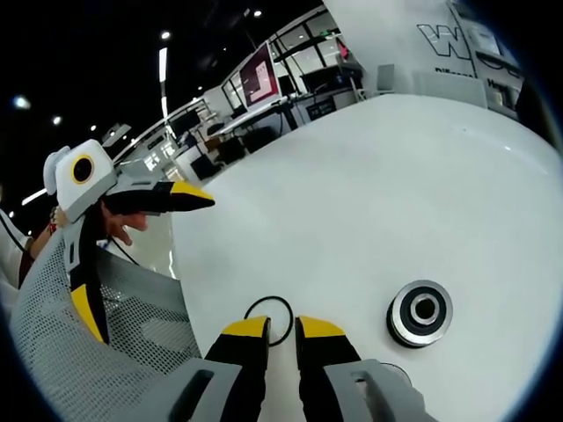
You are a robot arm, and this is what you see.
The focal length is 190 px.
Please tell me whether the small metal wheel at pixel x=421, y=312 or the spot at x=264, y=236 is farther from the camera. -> I'd go with the spot at x=264, y=236.
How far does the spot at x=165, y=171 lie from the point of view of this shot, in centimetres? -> The camera is 419.7 cm from the spot at x=165, y=171.
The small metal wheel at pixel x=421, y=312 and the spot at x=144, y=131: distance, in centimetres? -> approx 600.7 cm
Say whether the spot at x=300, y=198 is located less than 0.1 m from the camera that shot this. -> no
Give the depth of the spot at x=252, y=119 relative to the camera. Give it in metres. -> 0.532 m from the camera.
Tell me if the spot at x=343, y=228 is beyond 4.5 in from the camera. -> yes
